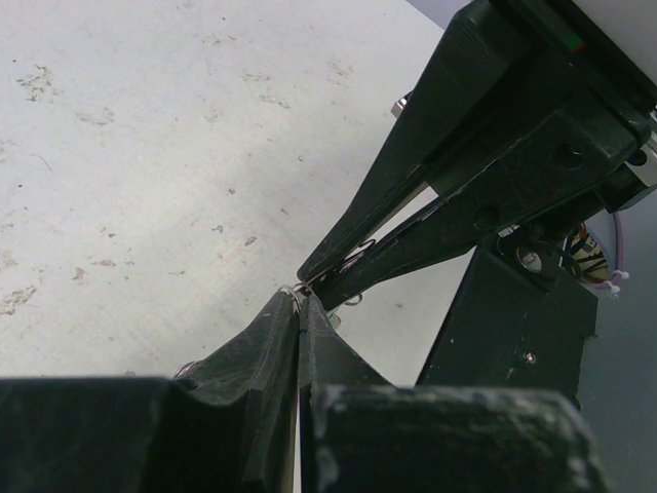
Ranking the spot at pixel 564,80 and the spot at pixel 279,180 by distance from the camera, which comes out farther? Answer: Looks like the spot at pixel 279,180.
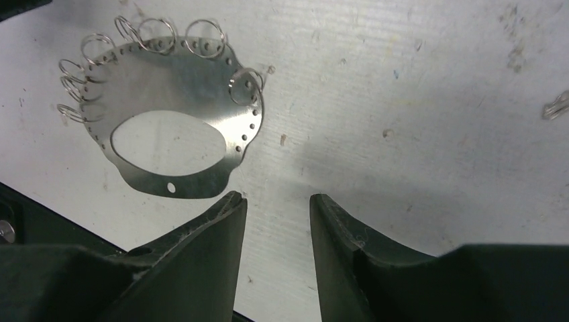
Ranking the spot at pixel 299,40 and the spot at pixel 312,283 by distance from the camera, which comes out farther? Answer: Looks like the spot at pixel 312,283.
